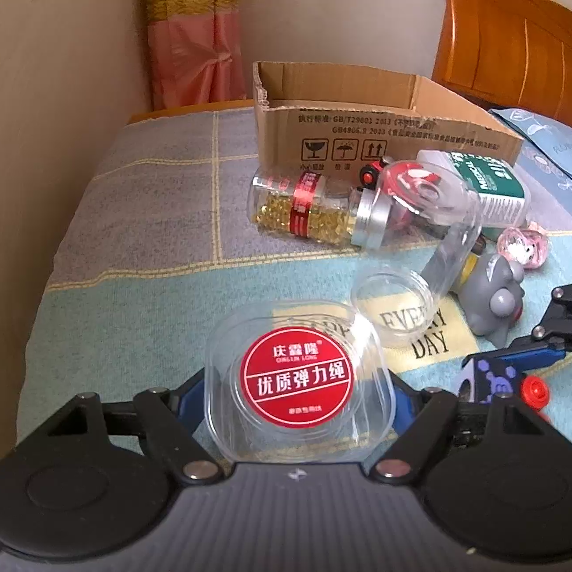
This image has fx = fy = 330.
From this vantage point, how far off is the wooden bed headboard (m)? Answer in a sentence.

The estimated depth of the wooden bed headboard from the camera is 0.783 m.

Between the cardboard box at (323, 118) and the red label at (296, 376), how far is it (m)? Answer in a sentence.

The actual distance between the red label at (296, 376) and the cardboard box at (323, 118) is close to 0.181 m.

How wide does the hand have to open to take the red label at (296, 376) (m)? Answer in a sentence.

The red label at (296, 376) measures 0.044 m across.

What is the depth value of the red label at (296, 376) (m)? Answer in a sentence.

The distance from the camera to the red label at (296, 376) comes out to 0.123 m.

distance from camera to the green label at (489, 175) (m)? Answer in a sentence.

The depth at the green label at (489, 175) is 0.206 m.

